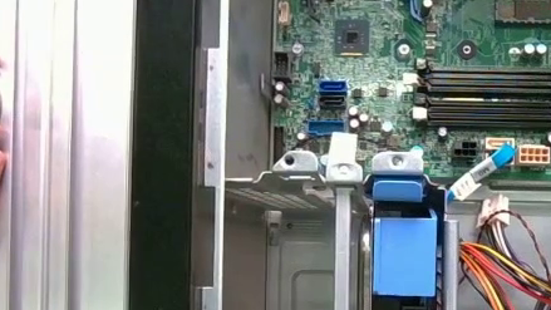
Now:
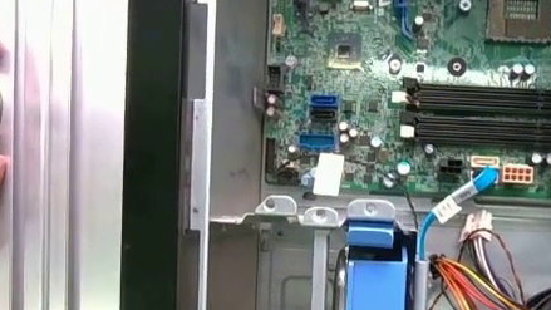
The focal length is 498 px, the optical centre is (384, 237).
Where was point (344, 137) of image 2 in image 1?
[354, 122]
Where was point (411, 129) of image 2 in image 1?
[423, 111]
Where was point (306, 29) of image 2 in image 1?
[313, 16]
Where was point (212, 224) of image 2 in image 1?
[228, 183]
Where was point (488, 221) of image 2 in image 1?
[506, 204]
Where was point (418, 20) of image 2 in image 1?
[427, 3]
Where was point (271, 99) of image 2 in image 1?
[279, 86]
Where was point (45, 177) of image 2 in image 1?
[46, 176]
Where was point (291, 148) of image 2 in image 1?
[300, 136]
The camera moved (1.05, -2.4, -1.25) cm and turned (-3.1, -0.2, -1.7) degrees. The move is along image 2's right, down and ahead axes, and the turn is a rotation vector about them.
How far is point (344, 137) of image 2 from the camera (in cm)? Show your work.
In image 1: (354, 122)
Lens distortion: small
With the camera's turn undone = (354, 122) rotated by (3.1, 0.2, 1.7) degrees = (359, 92)
Shift in y = 92 - 137 = -45 px
Pixels from centre = 92 - 237 = -145 px
Depth = (focal length * move down - pixels from centre * move ahead) / shift = (498 * (-2.4) - (-145) * (-1.25)) / (-45) = (-1195.2 - 181.25) / (-45) = -1376.45 / (-45) = 30.6 cm
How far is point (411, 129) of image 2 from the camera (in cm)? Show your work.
In image 1: (423, 111)
Lens distortion: small
With the camera's turn undone = (423, 111) rotated by (3.1, 0.2, 1.7) degrees = (430, 83)
Shift in y = 83 - 129 = -46 px
Pixels from centre = 83 - 237 = -154 px
Depth = (focal length * move down - pixels from centre * move ahead) / shift = (498 * (-2.4) - (-154) * (-1.25)) / (-46) = (-1195.2 - 192.5) / (-46) = -1387.7 / (-46) = 30.2 cm
